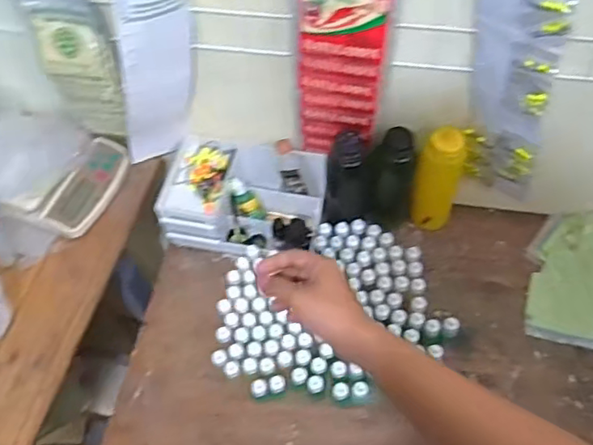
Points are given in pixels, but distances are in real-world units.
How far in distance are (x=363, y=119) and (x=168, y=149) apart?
0.30 meters

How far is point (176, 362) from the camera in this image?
0.80 metres

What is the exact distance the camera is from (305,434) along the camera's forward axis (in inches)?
29.60

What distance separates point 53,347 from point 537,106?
0.65 meters

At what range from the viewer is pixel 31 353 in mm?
735

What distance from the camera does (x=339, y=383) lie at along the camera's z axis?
2.453 feet

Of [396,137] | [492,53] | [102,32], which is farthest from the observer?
[396,137]

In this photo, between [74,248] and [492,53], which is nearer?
[492,53]

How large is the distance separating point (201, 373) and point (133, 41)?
433 millimetres

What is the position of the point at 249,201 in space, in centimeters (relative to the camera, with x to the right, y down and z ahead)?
(-7.1, -3.2, 88.2)

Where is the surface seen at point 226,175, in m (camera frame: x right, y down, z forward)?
(-0.104, -0.070, 0.861)

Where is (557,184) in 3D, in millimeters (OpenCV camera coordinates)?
(387, -56, 861)

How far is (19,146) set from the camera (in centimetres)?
84.8

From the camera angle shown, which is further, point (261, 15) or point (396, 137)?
point (396, 137)

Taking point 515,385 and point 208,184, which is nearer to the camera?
point 515,385

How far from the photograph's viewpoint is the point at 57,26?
2.326ft

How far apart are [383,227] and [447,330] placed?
7.26 inches

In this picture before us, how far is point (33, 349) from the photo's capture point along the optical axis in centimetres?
73.8

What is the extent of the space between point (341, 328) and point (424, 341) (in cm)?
28.7

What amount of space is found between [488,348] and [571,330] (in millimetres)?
128

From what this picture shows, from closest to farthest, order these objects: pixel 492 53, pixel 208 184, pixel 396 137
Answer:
pixel 492 53 → pixel 396 137 → pixel 208 184

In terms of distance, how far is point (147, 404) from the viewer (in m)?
0.78

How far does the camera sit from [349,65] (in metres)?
0.67
